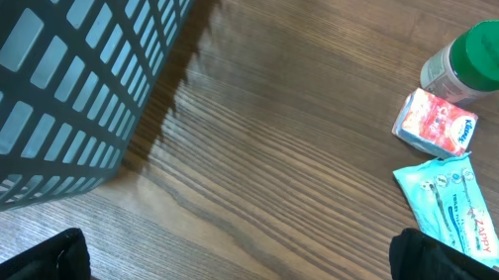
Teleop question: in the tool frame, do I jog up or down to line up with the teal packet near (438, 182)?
down
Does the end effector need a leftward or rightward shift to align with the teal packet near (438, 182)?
right
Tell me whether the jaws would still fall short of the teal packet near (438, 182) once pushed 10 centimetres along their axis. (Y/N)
Y
